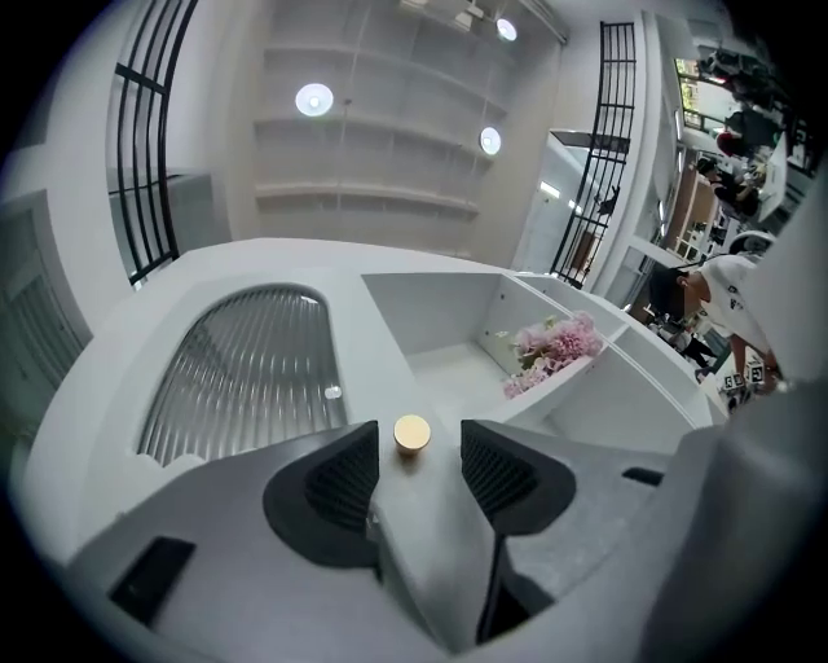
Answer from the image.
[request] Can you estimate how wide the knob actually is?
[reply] 1.7cm
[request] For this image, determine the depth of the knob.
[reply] 8.6cm
